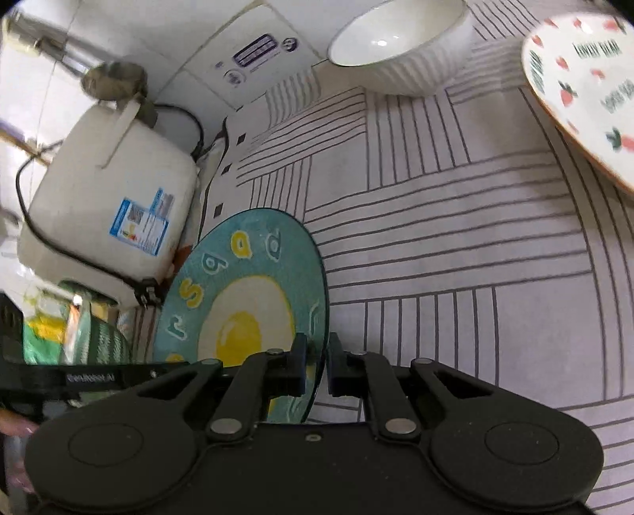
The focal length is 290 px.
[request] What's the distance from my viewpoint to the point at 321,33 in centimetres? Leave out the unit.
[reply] 26.1
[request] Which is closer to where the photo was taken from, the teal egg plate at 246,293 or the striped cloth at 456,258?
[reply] striped cloth
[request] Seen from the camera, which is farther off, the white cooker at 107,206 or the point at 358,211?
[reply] white cooker at 107,206
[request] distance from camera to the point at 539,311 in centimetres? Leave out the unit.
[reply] 10.4
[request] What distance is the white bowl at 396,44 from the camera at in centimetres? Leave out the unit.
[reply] 18.8
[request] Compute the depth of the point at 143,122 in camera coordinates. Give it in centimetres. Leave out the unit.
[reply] 32.3
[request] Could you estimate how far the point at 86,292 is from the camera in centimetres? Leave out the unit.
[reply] 29.2
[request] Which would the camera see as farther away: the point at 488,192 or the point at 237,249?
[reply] point at 237,249
